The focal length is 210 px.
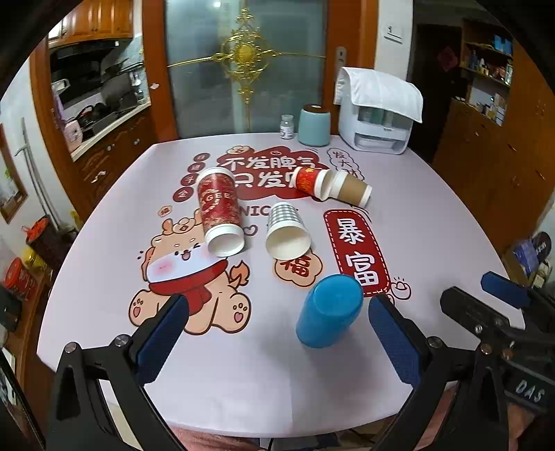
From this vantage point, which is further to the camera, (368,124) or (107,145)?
(107,145)

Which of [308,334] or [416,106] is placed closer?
[308,334]

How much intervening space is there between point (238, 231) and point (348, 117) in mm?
580

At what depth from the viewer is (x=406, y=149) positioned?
749mm

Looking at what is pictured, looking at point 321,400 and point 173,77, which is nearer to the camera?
point 321,400

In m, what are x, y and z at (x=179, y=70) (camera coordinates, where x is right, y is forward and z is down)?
(-0.369, 0.570, -0.627)

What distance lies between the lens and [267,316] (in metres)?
0.289

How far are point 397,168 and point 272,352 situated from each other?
2.193 feet

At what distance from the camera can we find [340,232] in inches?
15.86

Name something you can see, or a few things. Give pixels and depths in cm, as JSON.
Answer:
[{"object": "small white bottle", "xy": [287, 126], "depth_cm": 68.4}, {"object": "white appliance", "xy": [377, 117], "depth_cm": 59.4}, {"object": "bench", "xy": [434, 221], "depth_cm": 43.7}, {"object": "teal canister", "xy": [313, 126], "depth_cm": 62.3}]

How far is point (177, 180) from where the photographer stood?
531 millimetres

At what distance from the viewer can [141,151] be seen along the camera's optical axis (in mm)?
1655

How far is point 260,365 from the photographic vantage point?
0.240 meters

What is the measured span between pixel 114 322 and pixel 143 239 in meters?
0.186

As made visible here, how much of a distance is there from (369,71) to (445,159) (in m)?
1.850

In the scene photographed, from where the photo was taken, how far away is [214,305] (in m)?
0.297

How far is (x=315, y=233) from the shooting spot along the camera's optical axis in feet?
1.313

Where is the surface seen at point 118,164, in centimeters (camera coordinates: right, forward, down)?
(-129.4, 132.8, -57.5)
